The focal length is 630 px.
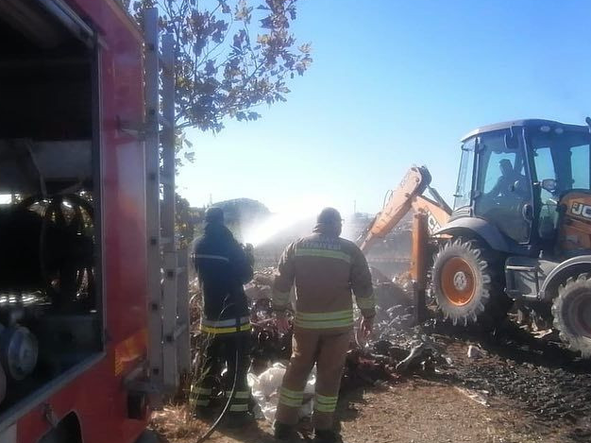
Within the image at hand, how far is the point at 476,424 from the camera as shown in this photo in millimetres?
5345

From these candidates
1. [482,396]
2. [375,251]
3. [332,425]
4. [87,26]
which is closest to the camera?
[87,26]

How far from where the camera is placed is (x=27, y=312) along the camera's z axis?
2.70 meters

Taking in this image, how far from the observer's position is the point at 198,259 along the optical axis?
17.0 feet

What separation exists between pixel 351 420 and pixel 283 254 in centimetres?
154

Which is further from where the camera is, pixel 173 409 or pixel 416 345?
pixel 416 345

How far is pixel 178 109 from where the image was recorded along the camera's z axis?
6.68 meters

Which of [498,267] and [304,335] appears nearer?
[304,335]

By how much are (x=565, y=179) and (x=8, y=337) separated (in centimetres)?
782

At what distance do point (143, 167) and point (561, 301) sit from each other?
5.62 m

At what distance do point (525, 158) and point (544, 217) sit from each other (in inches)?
31.4

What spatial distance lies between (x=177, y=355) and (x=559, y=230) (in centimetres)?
607

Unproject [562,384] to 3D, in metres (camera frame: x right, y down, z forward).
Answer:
(2.63, 1.64, 6.70)

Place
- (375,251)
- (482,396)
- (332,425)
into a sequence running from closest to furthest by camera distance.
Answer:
(332,425), (482,396), (375,251)

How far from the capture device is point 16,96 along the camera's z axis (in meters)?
3.30

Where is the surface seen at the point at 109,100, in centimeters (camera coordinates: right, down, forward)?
(-83, -53, 274)

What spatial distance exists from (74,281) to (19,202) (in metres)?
0.49

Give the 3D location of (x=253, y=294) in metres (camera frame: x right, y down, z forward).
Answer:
(-0.71, 1.20, 10.43)

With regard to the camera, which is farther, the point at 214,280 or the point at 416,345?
the point at 416,345

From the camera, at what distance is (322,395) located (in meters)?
4.57

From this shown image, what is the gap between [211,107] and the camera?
22.6 feet

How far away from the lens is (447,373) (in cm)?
689

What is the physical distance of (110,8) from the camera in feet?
9.28
